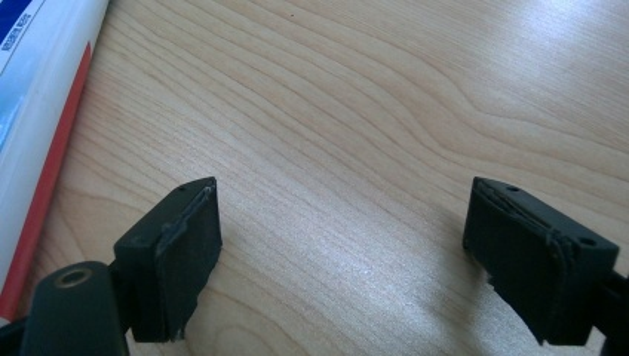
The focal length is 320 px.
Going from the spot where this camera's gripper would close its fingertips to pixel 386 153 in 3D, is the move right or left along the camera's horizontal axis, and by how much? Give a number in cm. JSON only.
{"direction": "right", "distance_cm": 1.8}

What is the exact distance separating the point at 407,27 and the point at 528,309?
13.2cm

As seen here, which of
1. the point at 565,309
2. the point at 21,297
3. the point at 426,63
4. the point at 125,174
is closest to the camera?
the point at 565,309

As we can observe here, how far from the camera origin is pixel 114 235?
0.105m

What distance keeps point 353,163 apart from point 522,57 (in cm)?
9.7

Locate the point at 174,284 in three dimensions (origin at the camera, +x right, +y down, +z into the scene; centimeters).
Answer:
(-2.8, 2.1, 6.4)

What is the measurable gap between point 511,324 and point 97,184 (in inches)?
5.57

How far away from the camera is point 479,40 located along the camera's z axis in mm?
149

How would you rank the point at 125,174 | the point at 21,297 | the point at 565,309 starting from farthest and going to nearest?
the point at 125,174
the point at 21,297
the point at 565,309

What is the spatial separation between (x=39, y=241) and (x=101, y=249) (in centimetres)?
2.2

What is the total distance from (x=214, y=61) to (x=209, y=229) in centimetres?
9.2

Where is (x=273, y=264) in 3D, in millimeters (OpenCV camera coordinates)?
(-13, 27, 101)

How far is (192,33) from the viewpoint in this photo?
15.3 cm

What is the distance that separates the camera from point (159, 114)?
12.9 cm

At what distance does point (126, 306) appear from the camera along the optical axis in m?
0.060

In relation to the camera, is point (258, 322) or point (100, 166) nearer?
point (258, 322)

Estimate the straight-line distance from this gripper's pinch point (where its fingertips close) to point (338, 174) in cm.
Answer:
0.8

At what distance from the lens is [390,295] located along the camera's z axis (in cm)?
9.6

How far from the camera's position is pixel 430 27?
0.154 meters

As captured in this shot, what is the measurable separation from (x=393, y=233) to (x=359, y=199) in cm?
1.6

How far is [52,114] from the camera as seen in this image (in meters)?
0.109

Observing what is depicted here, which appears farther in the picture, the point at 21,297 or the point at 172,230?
the point at 21,297

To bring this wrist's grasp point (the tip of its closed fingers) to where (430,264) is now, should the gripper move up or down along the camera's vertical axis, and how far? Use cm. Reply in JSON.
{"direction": "down", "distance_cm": 2.1}

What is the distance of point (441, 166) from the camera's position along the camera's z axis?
0.384 feet

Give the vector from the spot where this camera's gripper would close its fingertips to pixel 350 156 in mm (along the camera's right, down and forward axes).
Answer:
(5, -14, 7)

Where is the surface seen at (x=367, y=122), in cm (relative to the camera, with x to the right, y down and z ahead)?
(2.1, -2.2, 12.7)
